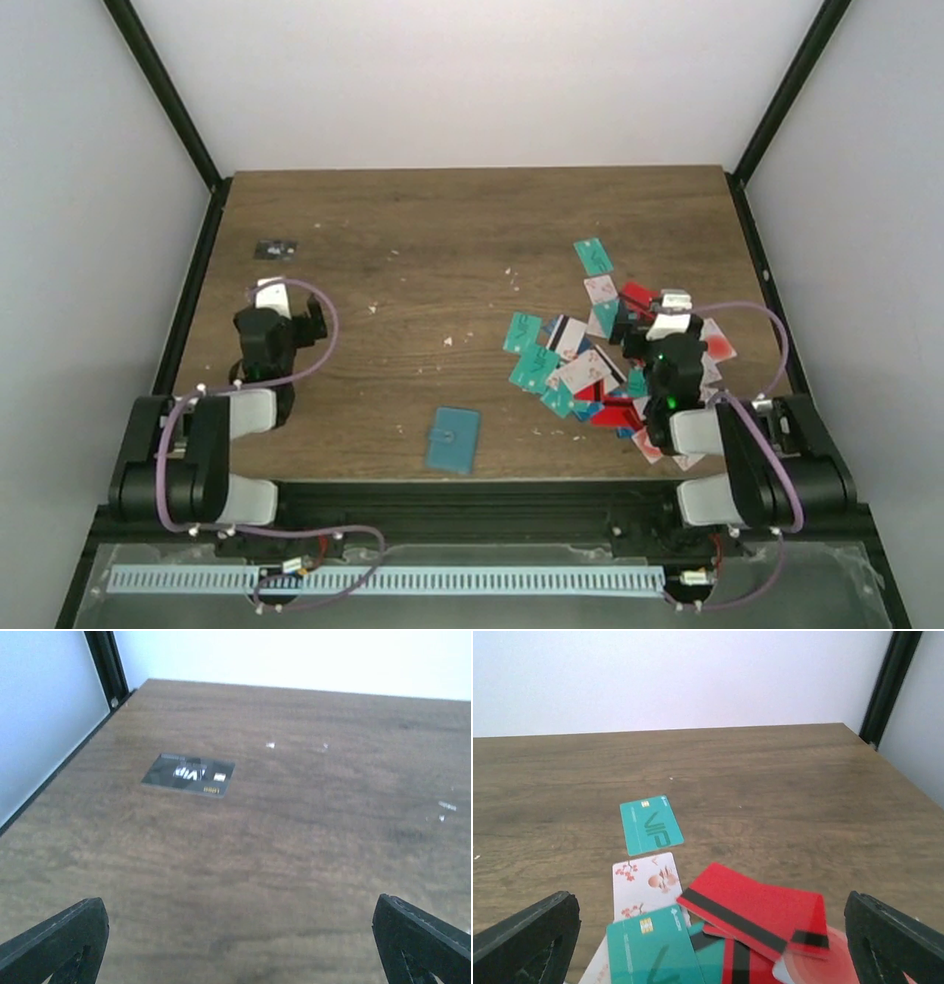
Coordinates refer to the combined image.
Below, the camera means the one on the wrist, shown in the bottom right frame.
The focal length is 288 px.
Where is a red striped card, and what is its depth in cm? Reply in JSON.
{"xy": [756, 910], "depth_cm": 21.4}
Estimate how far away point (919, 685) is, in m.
0.413
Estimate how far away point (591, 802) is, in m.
0.334
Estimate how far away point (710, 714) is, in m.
0.494
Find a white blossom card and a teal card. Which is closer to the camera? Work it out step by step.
White blossom card: at (647, 885), depth ≈ 23.8 cm
Teal card: at (650, 823), depth ≈ 30.2 cm
Depths: 23.8 < 30.2
Closer to the camera: white blossom card
